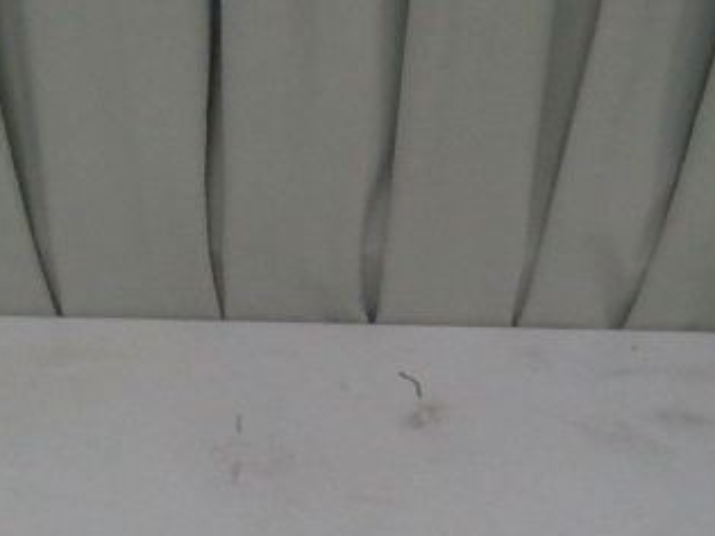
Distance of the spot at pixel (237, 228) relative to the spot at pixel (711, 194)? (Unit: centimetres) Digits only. 32.9
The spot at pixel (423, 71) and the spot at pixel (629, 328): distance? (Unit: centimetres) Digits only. 27.1
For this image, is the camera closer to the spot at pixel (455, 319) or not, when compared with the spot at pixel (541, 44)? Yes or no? no
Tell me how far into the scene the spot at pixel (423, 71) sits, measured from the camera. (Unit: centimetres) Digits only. 58.4
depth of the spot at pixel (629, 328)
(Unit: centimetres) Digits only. 70.9
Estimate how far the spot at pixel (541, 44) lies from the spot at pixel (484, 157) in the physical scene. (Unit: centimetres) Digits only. 8.0
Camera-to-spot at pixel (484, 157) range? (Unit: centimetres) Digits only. 61.7
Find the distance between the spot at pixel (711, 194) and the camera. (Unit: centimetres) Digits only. 63.4
